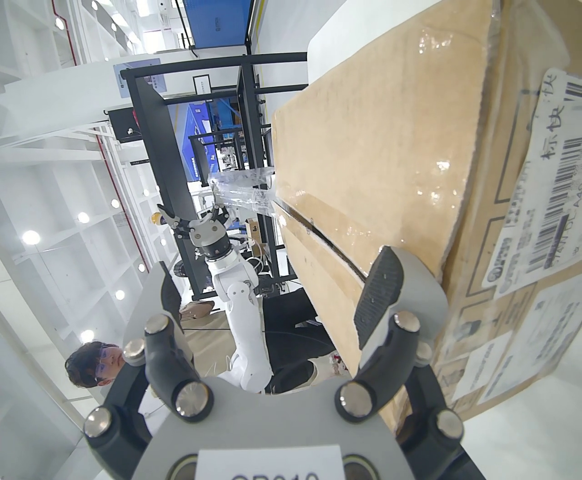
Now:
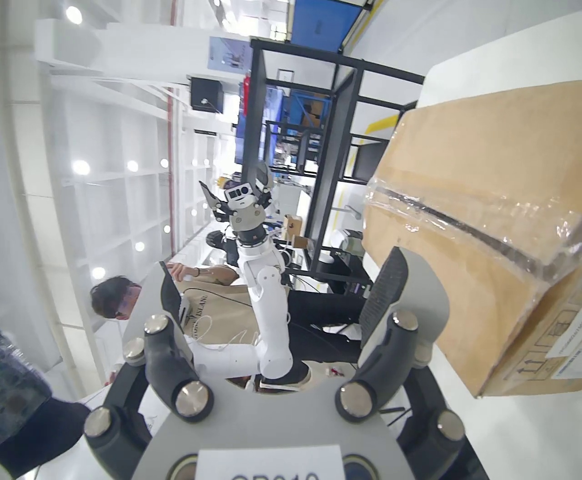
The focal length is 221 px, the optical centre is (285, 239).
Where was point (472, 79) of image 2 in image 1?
[344, 46]
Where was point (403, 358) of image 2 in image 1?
on the gripper
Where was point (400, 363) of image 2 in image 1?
on the gripper
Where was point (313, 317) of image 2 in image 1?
[297, 318]
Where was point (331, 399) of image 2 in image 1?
on the gripper
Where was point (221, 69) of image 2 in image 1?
hidden
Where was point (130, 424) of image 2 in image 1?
on the gripper
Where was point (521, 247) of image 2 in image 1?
hidden
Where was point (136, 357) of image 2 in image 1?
on the gripper
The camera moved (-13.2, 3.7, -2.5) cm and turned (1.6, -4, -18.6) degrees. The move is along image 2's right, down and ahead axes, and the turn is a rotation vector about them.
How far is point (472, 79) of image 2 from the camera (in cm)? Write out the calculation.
Match in image 1: (344, 46)
Lens distortion: too large to triangulate
Depth by eye ≈ 38.8 cm
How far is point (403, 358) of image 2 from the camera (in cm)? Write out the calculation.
Match in image 1: it moves with the camera, so can't triangulate
Depth by eye ≈ 6.6 cm
